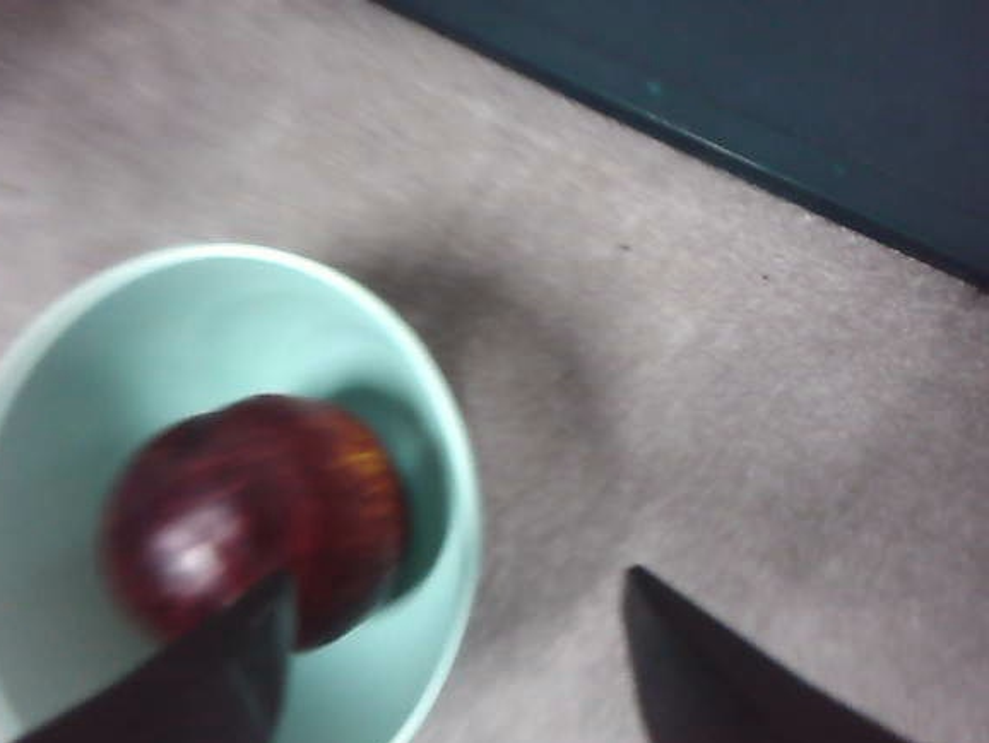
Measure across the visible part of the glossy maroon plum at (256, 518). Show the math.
Physical size ≈ 6.4 cm
Opposite edges: (106, 505), (406, 532)
Size in the image = √((406 - 106)² + (532 - 505)²) = 301 px
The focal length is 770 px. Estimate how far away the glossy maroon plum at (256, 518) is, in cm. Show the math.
Depth = focal length · physical size / size in the image = 770 · 6.4 / 301 = 16.4 cm
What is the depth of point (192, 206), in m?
0.229
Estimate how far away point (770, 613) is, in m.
0.176
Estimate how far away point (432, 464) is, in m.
0.191
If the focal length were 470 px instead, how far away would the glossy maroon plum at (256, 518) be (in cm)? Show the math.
Depth = focal length · physical size / size in the image = 470 · 6.4 / 301 = 10.0 cm
